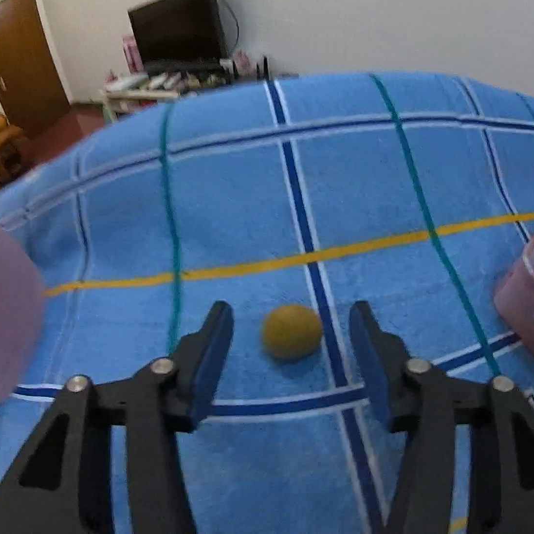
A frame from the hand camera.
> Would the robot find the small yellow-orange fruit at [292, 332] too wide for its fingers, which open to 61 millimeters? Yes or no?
No.
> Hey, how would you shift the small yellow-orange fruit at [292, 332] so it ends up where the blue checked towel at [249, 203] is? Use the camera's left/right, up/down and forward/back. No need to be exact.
Left by 25 millimeters, then up by 61 millimeters, then forward by 51 millimeters.
